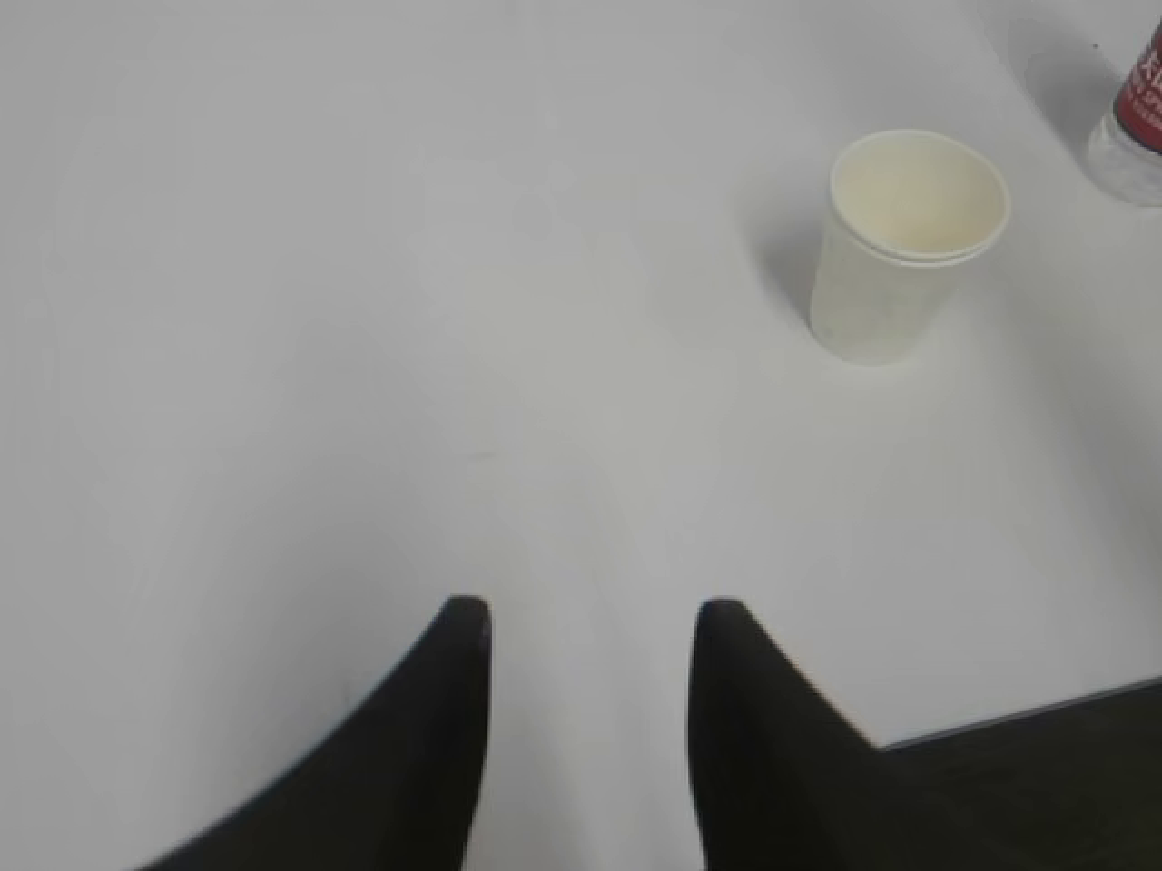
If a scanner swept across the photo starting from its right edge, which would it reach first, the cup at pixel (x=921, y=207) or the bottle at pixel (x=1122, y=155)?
the bottle
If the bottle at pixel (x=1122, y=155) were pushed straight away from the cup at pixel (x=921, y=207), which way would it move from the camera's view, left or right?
right
